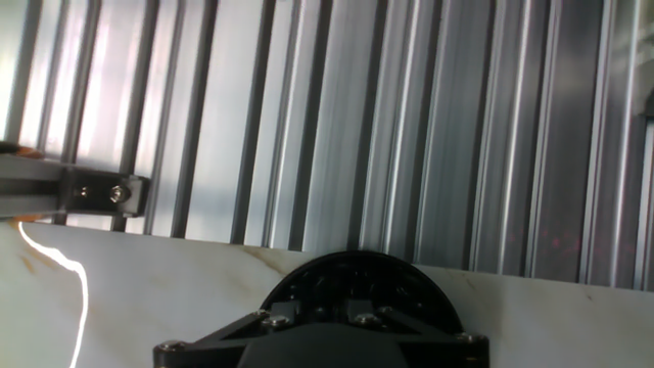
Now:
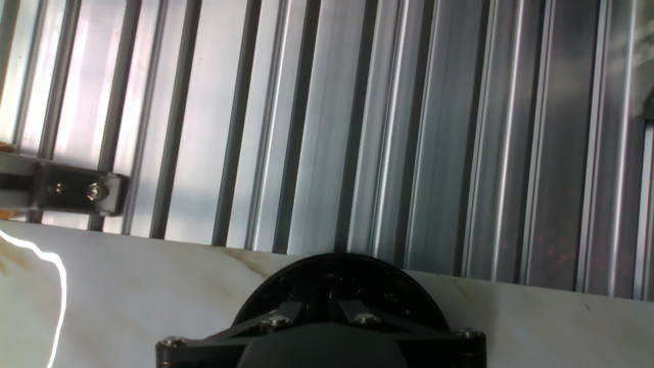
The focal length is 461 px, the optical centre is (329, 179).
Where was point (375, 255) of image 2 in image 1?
[386, 251]
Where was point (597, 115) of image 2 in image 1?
[600, 112]
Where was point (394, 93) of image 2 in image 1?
[404, 94]
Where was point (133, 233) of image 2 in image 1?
[154, 233]
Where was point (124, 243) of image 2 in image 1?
[144, 243]
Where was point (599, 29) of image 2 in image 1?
[603, 28]
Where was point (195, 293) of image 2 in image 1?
[216, 289]
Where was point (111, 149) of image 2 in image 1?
[132, 152]
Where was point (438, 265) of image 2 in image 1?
[447, 259]
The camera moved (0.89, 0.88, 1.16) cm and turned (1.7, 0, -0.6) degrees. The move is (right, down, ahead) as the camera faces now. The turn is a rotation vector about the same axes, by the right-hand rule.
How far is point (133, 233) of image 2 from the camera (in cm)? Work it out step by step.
Same point in image 1: (154, 233)
Lens distortion: small
Without the rotation = (154, 233) rotated by (-1.7, 0, 0.6) degrees = (153, 245)
Disparity in x = 153 - 133 = 20 px
Pixels from centre = 153 - 329 = -176 px
Depth = (focal length * move right - pixels from centre * move ahead) / disparity = (461 * 0.89 - (-176) * 1.16) / 20 = (410.29 - (-204.16)) / 20 = 614.45 / 20 = 30.7 cm
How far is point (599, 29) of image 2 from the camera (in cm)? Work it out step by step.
Same point in image 1: (603, 28)
Lens distortion: small
Without the rotation = (603, 28) rotated by (-1.7, 0, 0.6) degrees = (602, 46)
Disparity in y = 46 - 29 = 17 px
Pixels from centre = 46 - 179 = -133 px
Depth = (focal length * move down - pixels from centre * move ahead) / disparity = (461 * 0.88 - (-133) * 1.16) / 17 = (405.68 - (-154.28)) / 17 = 559.96 / 17 = 32.9 cm
